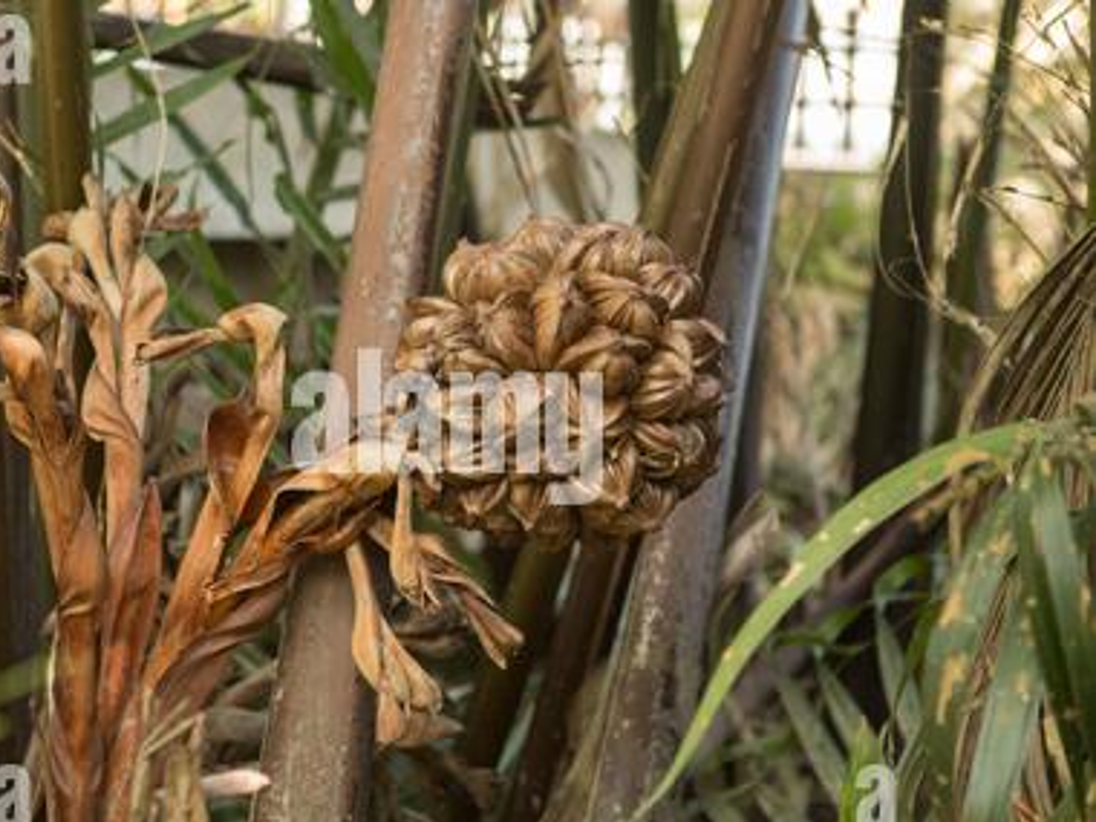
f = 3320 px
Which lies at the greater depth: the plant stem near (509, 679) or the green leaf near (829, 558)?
The plant stem
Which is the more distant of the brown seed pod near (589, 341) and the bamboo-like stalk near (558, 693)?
The bamboo-like stalk
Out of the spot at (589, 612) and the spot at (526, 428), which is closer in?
The spot at (526, 428)
